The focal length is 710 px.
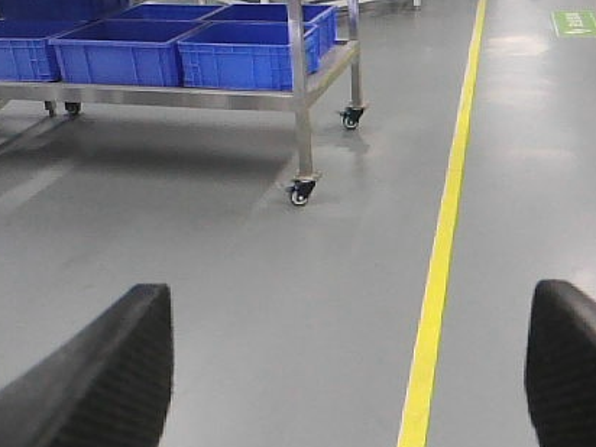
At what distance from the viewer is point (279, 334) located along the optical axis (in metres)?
1.849

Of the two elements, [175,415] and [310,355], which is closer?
[175,415]

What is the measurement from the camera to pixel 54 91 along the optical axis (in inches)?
100.17

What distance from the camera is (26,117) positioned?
11.364 feet

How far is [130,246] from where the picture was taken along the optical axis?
2312 millimetres

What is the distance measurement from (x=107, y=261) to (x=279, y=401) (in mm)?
851

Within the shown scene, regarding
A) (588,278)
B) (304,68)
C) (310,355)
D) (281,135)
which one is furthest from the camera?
(281,135)

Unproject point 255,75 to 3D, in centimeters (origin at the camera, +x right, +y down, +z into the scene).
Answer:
(-14.1, -49.0, 236.4)

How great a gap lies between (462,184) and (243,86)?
84.0 cm

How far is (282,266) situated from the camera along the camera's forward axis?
7.006 feet

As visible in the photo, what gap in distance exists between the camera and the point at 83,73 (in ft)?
8.385

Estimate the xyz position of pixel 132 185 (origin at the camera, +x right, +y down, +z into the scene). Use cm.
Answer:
(-60.9, -14.2, 271.6)

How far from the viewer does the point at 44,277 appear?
7.208 feet

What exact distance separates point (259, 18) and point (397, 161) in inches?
30.98

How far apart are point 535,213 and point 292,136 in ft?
3.696

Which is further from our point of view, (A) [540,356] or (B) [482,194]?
(B) [482,194]

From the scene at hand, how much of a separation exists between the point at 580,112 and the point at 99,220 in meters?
2.033

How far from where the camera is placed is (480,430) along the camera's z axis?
151.2 centimetres

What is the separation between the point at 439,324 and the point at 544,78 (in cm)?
208.2

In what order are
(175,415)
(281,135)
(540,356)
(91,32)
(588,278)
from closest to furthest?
(540,356) → (175,415) → (588,278) → (91,32) → (281,135)

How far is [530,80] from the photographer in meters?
3.446

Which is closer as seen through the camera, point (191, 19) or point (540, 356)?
point (540, 356)

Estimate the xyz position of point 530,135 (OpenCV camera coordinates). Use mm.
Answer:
(950, -358, 2856)
